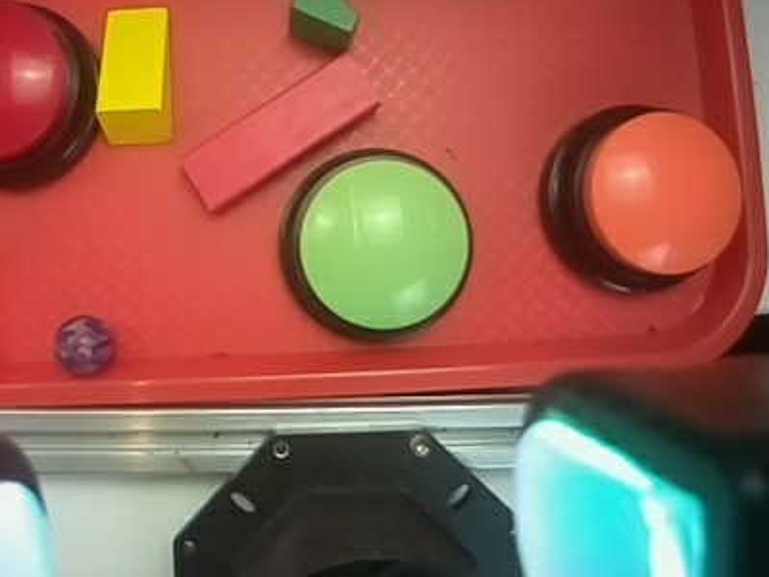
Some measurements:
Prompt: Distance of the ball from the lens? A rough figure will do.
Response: 276 millimetres

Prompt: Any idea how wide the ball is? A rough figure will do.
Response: 26 millimetres

